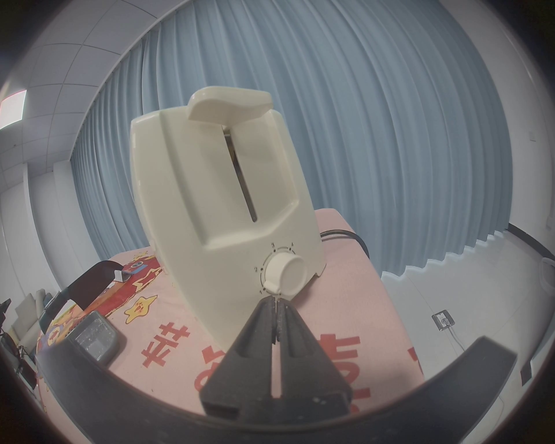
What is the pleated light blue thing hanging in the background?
A curtain
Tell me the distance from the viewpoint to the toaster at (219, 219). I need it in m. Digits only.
0.080
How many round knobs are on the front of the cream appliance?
One
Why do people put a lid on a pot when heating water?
A lid keeps the heat in, so the water boils faster.
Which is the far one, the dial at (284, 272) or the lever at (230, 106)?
dial
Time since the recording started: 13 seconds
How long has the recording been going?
13 seconds
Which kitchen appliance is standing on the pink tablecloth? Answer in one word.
Toaster
